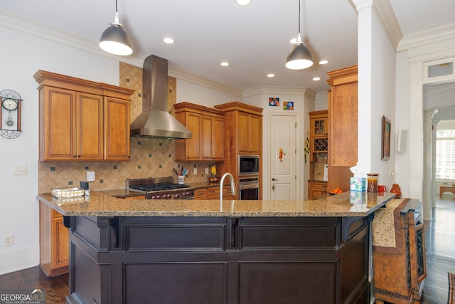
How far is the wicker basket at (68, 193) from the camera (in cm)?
212.9
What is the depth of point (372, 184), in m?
2.38
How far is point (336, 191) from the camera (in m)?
3.13
